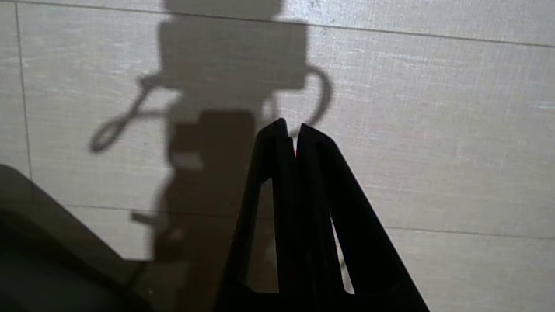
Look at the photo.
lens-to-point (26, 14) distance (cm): 42.8
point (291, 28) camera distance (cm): 44.4
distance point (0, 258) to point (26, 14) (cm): 22.2
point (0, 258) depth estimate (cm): 44.7
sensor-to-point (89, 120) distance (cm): 46.8
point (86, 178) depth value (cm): 49.0
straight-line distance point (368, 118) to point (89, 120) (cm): 26.4
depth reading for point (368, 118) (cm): 48.0
